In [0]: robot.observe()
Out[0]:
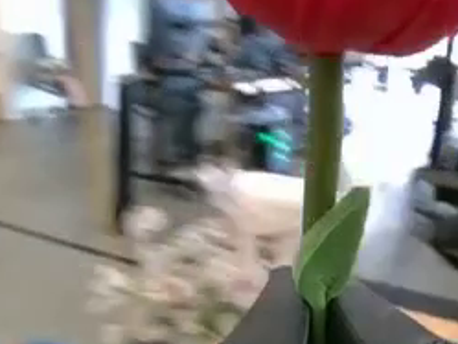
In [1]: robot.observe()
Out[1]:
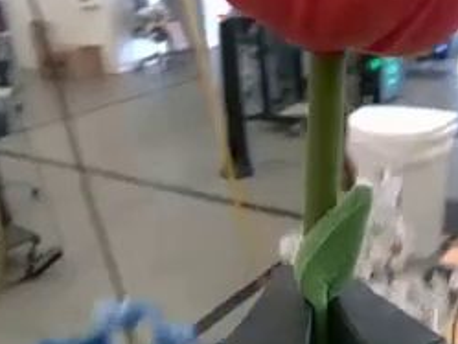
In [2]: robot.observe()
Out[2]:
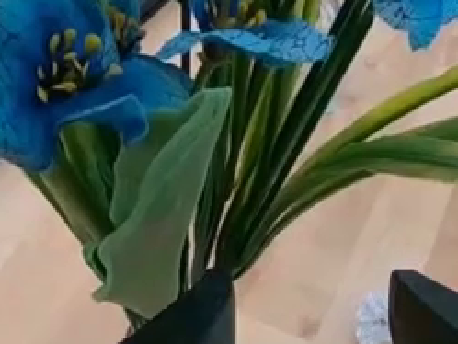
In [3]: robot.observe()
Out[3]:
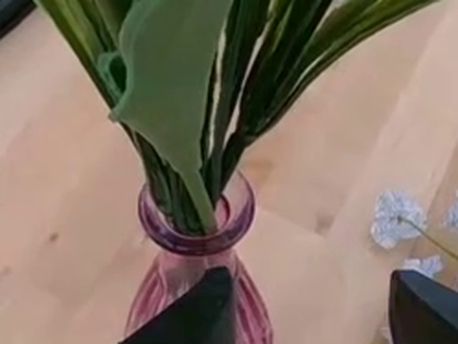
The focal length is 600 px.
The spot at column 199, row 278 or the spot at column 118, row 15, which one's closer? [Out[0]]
The spot at column 199, row 278.
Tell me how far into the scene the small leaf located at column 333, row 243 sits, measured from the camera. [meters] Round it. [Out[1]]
0.1 m.
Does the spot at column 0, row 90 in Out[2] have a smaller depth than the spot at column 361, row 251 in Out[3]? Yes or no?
Yes.
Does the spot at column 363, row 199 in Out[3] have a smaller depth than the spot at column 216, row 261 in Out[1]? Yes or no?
Yes.
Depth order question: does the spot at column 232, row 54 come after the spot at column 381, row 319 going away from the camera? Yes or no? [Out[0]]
Yes.
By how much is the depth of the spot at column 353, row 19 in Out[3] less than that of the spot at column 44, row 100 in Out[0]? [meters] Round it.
5.1 m.
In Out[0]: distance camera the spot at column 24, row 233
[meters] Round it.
3.6 m.
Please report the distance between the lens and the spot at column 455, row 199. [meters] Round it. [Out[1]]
3.1 m.
